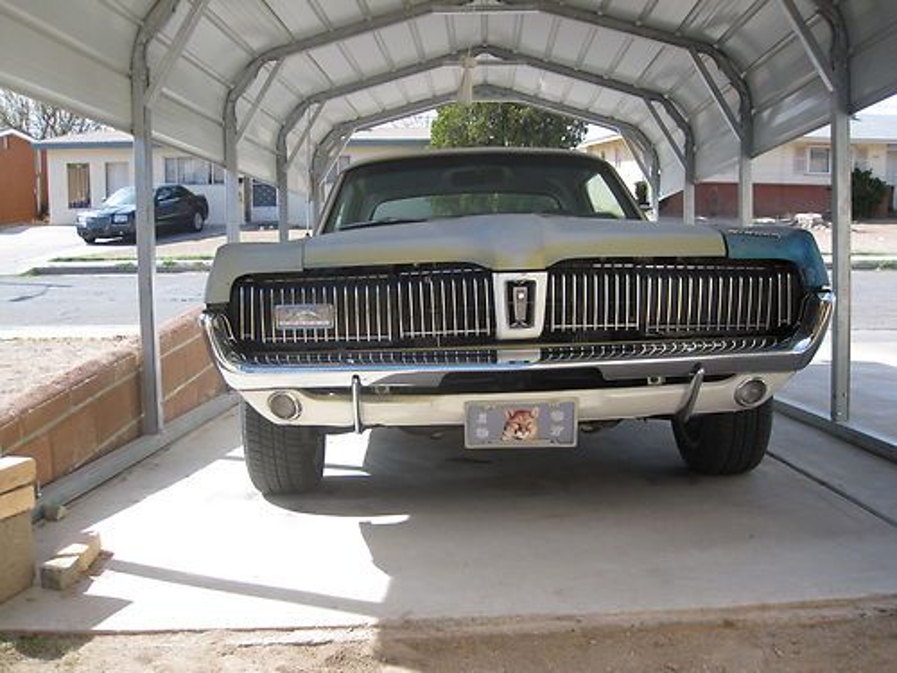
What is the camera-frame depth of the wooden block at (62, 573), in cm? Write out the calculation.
Edges: (38, 573), (81, 574)
Physical size parallel to the image plane ~ 17.4 cm
Size in pixels = sqrt((81 - 38)**2 + (574 - 573)**2) = 43 px
Focal length ~ 960 px
Depth = focal length * physical size / size in pixels = 960 * 17.4 / 43 = 388.5 cm
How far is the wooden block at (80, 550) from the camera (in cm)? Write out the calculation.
Edges: (61, 558), (96, 531)
Physical size parallel to the image plane ~ 19.3 cm
Size in pixels = sqrt((96 - 61)**2 + (558 - 531)**2) = 44 px
Depth = focal length * physical size / size in pixels = 960 * 19.3 / 44 = 421.1 cm
